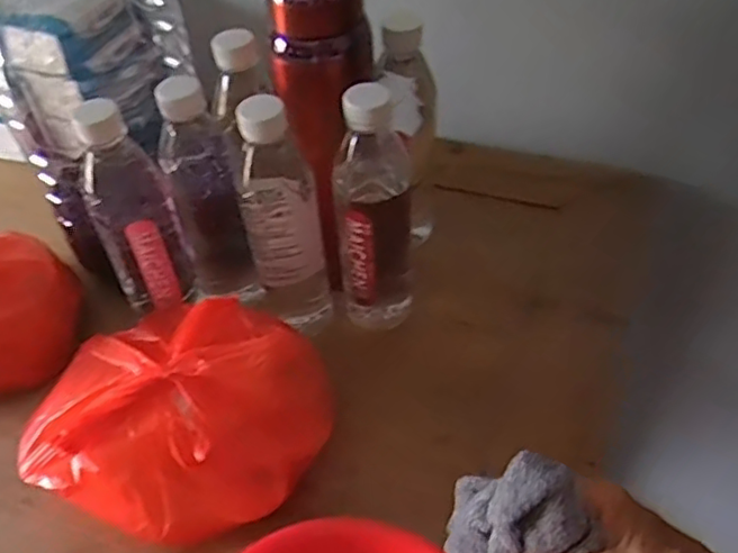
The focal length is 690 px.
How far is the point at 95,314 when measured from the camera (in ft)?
2.148

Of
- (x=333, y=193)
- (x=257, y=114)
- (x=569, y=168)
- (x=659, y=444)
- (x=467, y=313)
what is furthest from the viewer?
(x=659, y=444)

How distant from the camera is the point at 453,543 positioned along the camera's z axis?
16.43 inches

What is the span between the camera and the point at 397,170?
20.79 inches

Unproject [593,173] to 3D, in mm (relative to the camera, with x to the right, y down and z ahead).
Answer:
(244, -112, 769)

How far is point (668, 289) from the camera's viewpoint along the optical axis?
94.7 centimetres

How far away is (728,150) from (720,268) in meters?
0.179

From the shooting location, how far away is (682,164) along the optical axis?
2.731ft

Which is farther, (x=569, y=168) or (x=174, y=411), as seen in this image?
(x=569, y=168)

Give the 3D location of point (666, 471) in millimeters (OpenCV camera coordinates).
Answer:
(500, 329, 1196)

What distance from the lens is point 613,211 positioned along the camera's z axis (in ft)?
2.738

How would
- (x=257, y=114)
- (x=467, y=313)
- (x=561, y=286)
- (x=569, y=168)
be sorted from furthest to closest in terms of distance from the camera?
(x=561, y=286), (x=569, y=168), (x=467, y=313), (x=257, y=114)

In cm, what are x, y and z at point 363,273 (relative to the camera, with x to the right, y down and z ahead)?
(-0.4, -0.2, 54.8)

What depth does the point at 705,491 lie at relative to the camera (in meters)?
1.221

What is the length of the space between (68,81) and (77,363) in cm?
33.3

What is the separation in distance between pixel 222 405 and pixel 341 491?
118 millimetres

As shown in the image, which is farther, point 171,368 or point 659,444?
point 659,444

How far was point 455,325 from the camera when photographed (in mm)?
600

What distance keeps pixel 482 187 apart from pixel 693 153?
0.263 meters

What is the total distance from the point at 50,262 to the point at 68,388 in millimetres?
118

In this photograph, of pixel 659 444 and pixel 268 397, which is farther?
pixel 659 444

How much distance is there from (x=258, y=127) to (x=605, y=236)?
57.9 centimetres

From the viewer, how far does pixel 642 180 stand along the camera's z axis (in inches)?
29.54
